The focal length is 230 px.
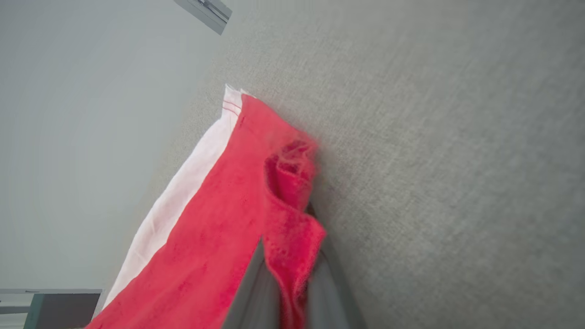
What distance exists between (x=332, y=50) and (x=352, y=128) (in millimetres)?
48

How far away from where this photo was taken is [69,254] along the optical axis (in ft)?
2.28

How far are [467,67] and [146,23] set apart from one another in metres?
0.65

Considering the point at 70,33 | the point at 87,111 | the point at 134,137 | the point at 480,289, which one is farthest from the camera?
the point at 134,137

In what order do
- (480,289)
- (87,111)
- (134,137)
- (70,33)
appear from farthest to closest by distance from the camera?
1. (134,137)
2. (87,111)
3. (70,33)
4. (480,289)

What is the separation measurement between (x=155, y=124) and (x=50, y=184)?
12.15 inches

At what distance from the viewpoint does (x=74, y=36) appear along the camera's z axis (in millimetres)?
445

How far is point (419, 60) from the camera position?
8.3 centimetres

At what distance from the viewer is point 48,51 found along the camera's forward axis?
437 mm

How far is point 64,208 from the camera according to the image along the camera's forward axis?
61.5 centimetres

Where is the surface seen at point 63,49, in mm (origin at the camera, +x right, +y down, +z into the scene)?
(-478, -284, 447)

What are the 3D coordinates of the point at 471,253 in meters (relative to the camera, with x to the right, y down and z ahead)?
(0.052, 0.020, 0.064)

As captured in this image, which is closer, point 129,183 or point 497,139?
point 497,139

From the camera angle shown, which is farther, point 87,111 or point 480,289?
point 87,111

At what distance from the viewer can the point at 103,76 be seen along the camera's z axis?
0.50 metres

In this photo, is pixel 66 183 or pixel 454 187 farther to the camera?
pixel 66 183

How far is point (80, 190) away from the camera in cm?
61.3

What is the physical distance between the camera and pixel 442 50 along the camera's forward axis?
78 millimetres

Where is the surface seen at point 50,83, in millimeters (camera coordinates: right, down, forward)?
(-525, -221, 466)

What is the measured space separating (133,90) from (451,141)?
0.68m

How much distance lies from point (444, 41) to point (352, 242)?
0.265 feet

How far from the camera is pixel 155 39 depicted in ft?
1.68
